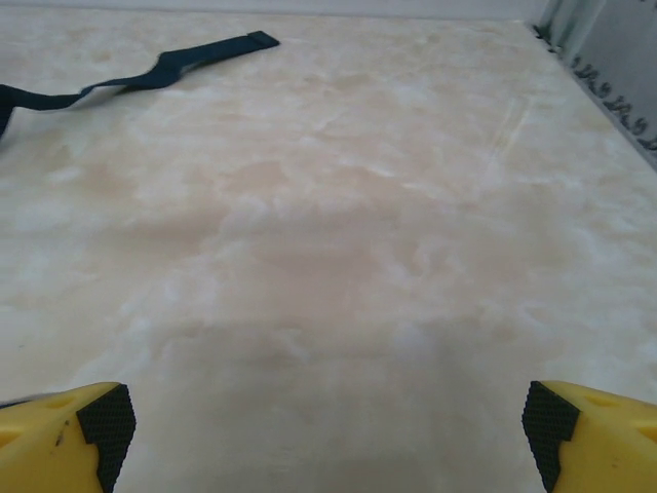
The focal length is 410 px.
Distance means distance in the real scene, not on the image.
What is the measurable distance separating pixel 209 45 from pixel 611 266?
30.7 centimetres

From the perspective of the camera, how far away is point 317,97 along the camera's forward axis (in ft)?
0.935

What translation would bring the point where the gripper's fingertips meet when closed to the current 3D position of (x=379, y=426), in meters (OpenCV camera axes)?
(0.018, 0.030, 0.057)

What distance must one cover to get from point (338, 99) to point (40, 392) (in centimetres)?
24.1

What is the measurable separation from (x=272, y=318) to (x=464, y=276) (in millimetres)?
95

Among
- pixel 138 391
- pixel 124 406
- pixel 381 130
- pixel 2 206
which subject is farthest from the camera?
pixel 381 130

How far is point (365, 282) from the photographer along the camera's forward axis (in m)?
0.190

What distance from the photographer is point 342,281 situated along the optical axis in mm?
189

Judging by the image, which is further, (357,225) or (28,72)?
(28,72)

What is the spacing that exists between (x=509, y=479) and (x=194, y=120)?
0.825 ft

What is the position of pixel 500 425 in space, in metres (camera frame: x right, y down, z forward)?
(0.066, 0.067, 0.154)

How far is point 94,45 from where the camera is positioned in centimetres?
30.9

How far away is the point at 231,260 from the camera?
0.631ft

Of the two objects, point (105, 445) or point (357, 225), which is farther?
point (357, 225)

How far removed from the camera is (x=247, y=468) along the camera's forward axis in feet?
0.454

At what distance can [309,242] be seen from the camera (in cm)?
20.2

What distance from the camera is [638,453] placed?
0.202ft

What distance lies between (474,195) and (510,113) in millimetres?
102

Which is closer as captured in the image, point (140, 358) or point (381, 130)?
point (140, 358)

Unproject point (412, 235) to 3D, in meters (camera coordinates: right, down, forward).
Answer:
(0.044, -0.008, 0.211)

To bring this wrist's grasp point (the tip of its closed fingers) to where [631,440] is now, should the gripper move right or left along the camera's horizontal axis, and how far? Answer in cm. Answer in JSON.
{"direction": "right", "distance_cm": 4.8}

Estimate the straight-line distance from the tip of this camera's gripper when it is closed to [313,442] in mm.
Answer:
62

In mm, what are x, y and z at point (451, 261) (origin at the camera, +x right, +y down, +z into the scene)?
(61, 5, 203)

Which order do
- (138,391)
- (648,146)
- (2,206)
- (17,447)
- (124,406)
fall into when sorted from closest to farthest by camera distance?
(17,447) → (124,406) → (138,391) → (2,206) → (648,146)

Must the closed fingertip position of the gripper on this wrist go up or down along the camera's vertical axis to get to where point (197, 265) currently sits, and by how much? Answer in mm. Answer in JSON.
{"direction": "up", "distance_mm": 28}

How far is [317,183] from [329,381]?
11.4 cm

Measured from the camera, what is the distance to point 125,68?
29.1 centimetres
